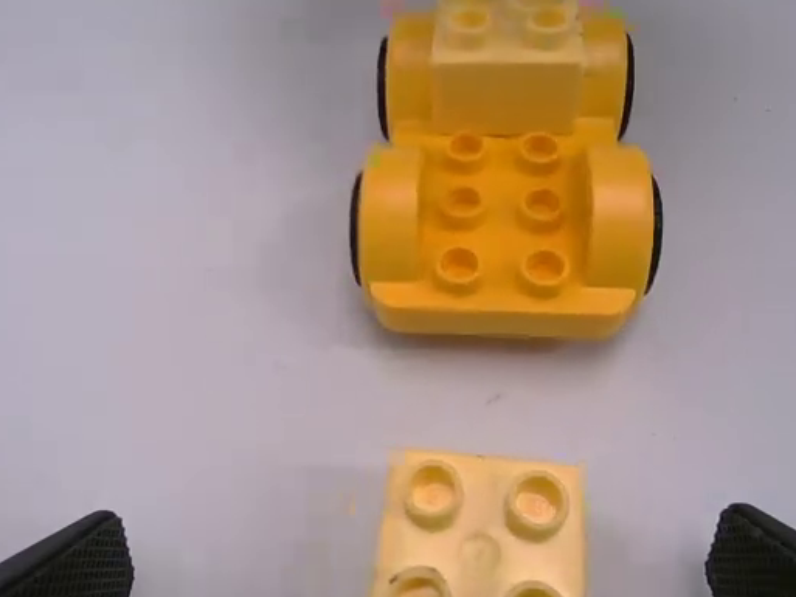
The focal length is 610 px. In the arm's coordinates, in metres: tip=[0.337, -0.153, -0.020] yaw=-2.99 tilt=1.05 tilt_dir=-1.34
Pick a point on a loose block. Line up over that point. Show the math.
Loose block: pixel (478, 572)
Going straight down, the gripper lands at: (421, 541)
Offset right in the image ≈ 0.009 m
Offset up in the image ≈ -0.005 m
Image right, in the arm's axes = (cos(yaw), sin(yaw)) = (cos(-2.99), sin(-2.99)) = (-0.989, -0.151)
Image up, in the arm's axes = (-sin(yaw), cos(yaw)) = (0.151, -0.989)
Move = offset right * image right + offset up * image up = 0.009 * (-0.989, -0.151) + (-0.005) * (0.151, -0.989) = (-0.010, 0.004) m
Goal = tip + move = (0.337, -0.153) + (-0.010, 0.004) = (0.327, -0.149) m
Distance to move = sqrt((-0.010)^2 + 0.004^2) = 0.011 m
Lined up before the move (within 0.02 m)? 0.011 < 0.02, so yes
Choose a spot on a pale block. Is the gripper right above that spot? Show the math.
Pale block: pixel (505, 75)
Going straight down, the gripper lands at: (421, 541)
Offset right in the image ≈ 0.021 m
Offset up in the image ≈ 0.090 m
Image right, in the arm's axes = (cos(yaw), sin(yaw)) = (cos(-2.99), sin(-2.99)) = (-0.989, -0.151)
Image up, in the arm's axes = (-sin(yaw), cos(yaw)) = (0.151, -0.989)
Move = offset right * image right + offset up * image up = 0.021 * (-0.989, -0.151) + 0.090 * (0.151, -0.989) = (-0.007, -0.092) m
Goal = tip + move = (0.337, -0.153) + (-0.007, -0.092) = (0.330, -0.245) m
Distance to move = sqrt((-0.007)^2 + (-0.092)^2) = 0.092 m
Lined up (within 0.02 m)? 0.092 >= 0.02, so no
